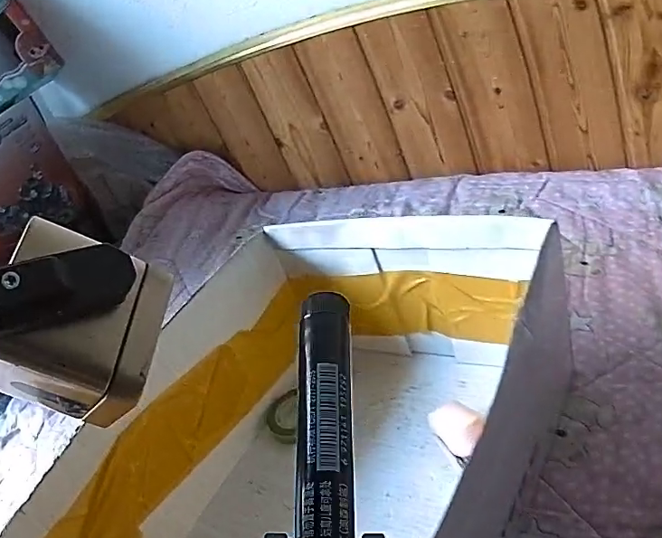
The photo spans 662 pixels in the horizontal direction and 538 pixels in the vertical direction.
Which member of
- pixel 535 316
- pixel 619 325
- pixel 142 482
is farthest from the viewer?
pixel 619 325

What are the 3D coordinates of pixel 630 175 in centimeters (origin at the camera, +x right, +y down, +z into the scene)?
(31.0, -11.4, 52.2)

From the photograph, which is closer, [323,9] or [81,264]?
[81,264]

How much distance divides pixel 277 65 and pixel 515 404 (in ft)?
1.93

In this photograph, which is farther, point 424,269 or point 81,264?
point 424,269

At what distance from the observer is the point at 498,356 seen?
37.8cm

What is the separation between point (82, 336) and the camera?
0.474 feet

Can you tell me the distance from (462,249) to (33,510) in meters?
0.30

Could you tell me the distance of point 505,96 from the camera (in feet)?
1.91

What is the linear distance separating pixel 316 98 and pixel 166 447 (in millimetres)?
501

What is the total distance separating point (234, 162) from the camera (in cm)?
83.5

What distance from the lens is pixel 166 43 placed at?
0.75m

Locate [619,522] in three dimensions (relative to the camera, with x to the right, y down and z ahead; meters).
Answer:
(0.160, 0.129, 0.251)

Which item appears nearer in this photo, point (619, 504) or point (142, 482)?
point (619, 504)

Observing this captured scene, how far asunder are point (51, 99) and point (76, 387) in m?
0.99

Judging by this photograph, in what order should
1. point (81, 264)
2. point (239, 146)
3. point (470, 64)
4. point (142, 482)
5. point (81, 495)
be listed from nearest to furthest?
point (81, 264)
point (81, 495)
point (142, 482)
point (470, 64)
point (239, 146)

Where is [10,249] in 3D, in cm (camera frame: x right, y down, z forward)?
(-50.2, -5.7, 78.2)

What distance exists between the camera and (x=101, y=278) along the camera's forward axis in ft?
0.48

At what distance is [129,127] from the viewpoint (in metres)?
0.88

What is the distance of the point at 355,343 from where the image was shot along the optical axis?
1.481ft

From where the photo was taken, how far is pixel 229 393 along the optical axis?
0.39 m

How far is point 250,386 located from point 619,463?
267mm

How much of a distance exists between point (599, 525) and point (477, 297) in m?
0.16
